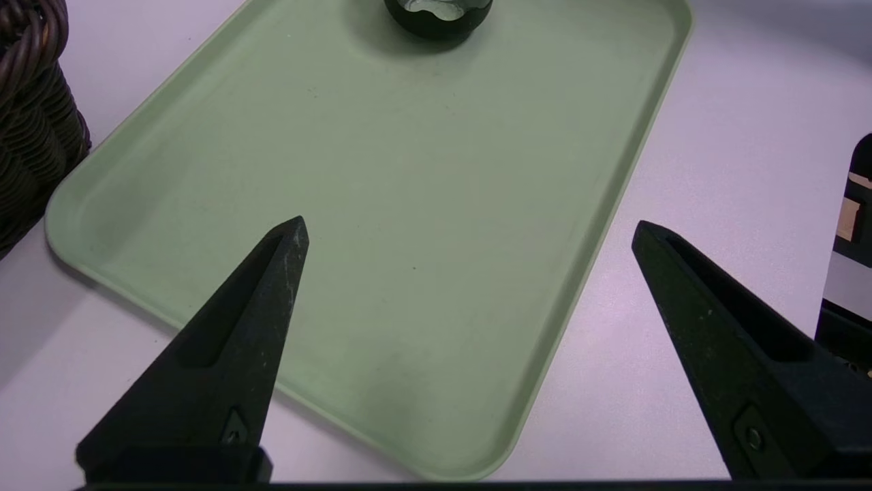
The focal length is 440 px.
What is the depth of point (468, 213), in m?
0.26
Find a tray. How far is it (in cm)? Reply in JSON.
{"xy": [422, 204], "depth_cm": 25.8}
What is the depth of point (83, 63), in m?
0.27
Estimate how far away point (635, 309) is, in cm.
25.3
